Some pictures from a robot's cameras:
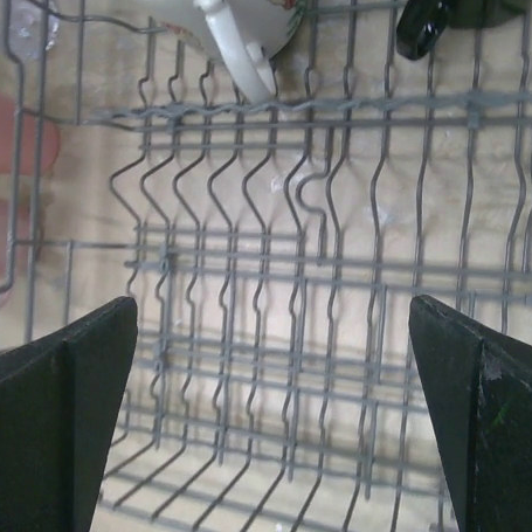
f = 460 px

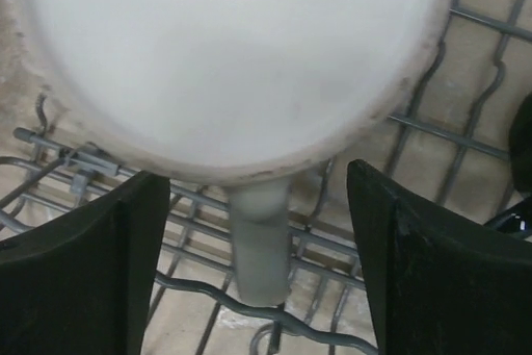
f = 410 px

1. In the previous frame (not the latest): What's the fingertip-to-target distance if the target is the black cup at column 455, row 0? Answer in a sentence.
The distance separating the black cup at column 455, row 0 from the fingertips is 23.4 cm.
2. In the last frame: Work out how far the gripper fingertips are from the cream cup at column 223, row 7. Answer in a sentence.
The Euclidean distance from the gripper fingertips to the cream cup at column 223, row 7 is 7.6 cm.
